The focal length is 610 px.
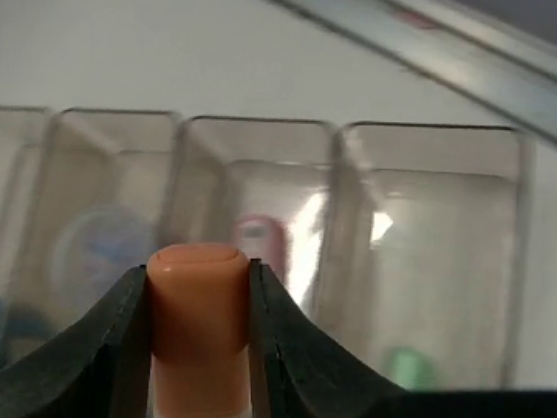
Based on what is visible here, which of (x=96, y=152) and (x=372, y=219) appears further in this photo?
(x=96, y=152)

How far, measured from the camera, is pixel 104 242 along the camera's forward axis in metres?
0.296

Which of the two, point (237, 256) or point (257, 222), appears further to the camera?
point (257, 222)

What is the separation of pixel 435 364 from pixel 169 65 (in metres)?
0.233

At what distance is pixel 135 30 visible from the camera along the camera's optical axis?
0.397 metres

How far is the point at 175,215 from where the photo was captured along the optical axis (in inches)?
11.68

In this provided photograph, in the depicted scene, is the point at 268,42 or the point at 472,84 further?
the point at 268,42

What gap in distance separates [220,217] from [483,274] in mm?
138

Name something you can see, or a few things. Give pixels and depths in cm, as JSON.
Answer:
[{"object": "orange cap", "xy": [198, 304], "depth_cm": 13.5}]

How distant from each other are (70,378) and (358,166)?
0.820 ft

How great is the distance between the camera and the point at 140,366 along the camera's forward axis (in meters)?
0.114

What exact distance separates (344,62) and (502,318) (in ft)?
0.521

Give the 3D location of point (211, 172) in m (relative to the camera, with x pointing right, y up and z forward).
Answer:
(-0.038, 0.020, 0.339)

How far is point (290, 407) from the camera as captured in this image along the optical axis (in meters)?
0.071

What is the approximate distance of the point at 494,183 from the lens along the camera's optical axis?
30.7cm

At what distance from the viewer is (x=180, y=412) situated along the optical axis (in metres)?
0.142

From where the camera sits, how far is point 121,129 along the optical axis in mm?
340

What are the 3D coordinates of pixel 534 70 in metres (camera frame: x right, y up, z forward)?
(0.131, 0.072, 0.327)
